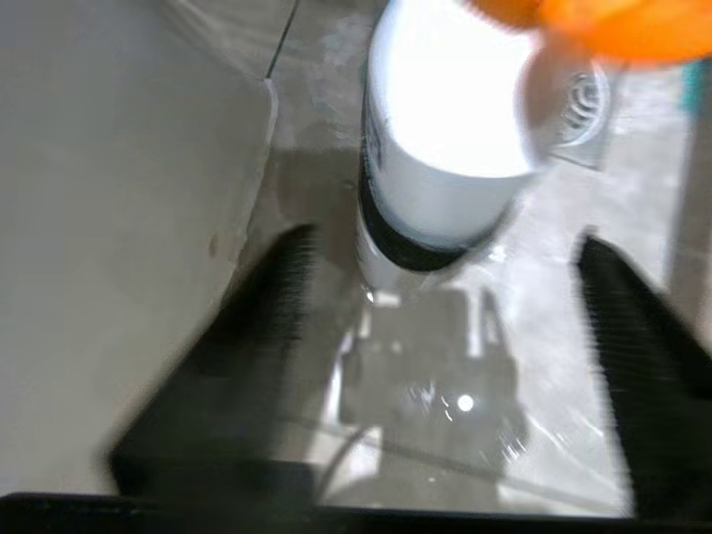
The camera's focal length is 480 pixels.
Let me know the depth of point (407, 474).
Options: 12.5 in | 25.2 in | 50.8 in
12.5 in
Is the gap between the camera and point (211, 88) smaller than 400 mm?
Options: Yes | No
Yes
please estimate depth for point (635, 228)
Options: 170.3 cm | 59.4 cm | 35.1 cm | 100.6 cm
35.1 cm
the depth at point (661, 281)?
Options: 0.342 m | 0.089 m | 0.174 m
0.342 m
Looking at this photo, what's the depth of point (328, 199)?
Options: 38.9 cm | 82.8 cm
38.9 cm
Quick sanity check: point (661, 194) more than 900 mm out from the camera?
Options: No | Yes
No
